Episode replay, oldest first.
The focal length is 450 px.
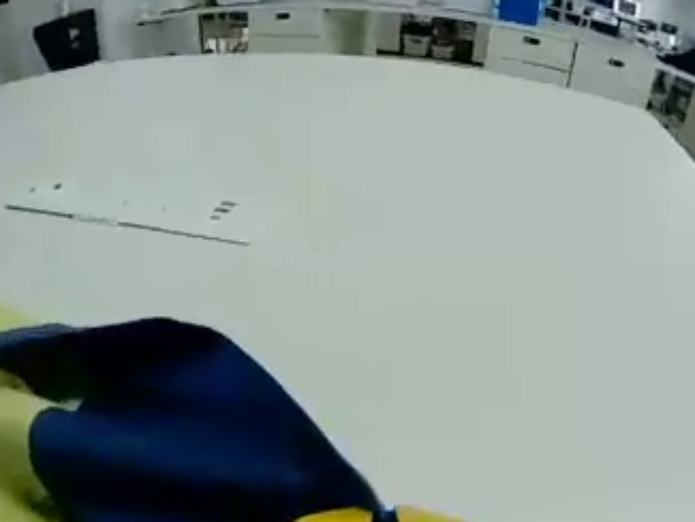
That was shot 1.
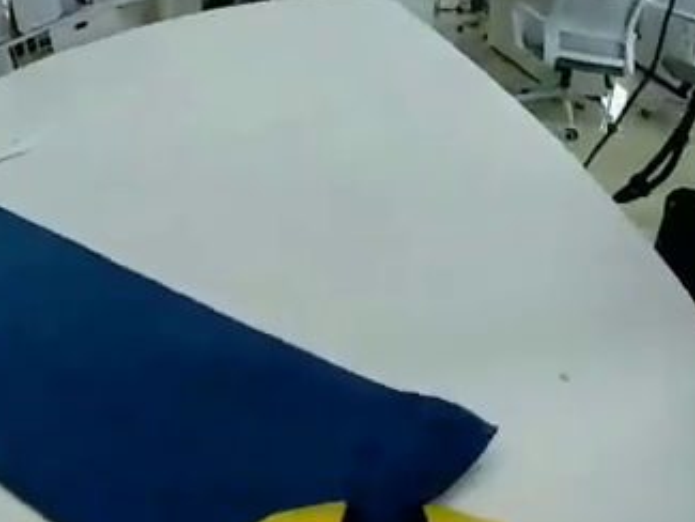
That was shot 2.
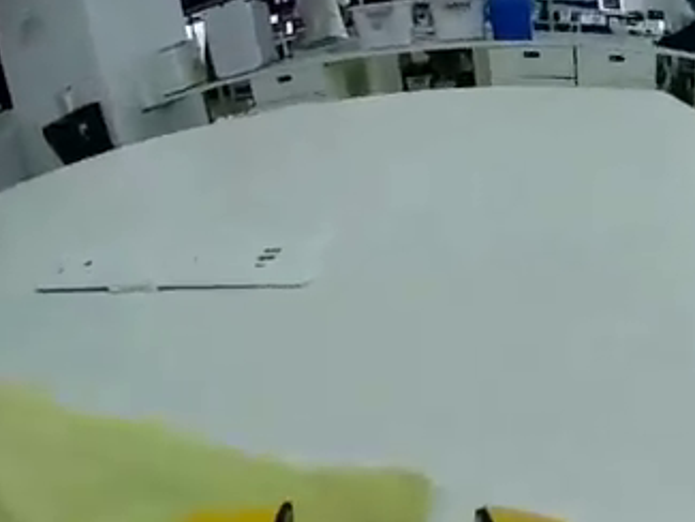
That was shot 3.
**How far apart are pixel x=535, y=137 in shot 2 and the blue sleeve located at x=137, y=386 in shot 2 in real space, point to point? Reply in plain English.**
~272 millimeters

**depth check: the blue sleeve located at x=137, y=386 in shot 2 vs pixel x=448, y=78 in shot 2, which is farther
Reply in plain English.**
Pixel x=448, y=78 in shot 2 is the more distant one.

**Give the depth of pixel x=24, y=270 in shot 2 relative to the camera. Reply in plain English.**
199 millimeters, roughly.

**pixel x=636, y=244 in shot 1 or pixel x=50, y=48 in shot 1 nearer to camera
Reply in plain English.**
I'd say pixel x=636, y=244 in shot 1.

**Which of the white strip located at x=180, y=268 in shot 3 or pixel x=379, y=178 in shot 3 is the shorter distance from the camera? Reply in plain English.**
The white strip located at x=180, y=268 in shot 3 is nearer.

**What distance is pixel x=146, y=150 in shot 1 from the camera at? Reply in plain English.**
I'd estimate 419 millimeters.

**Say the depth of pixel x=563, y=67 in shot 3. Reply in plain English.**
I'd estimate 1624 millimeters.

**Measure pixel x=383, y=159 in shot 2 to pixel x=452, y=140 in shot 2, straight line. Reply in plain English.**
Somewhere around 51 millimeters.

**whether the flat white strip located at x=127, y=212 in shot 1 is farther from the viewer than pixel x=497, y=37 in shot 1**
No

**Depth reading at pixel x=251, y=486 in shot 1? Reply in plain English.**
Close to 124 millimeters.

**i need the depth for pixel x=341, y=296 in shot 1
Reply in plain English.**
Looks like 246 millimeters.

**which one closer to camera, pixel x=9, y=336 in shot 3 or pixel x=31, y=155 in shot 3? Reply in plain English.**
The closer one is pixel x=9, y=336 in shot 3.

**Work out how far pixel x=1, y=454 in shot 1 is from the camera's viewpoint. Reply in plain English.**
119 millimeters or so.

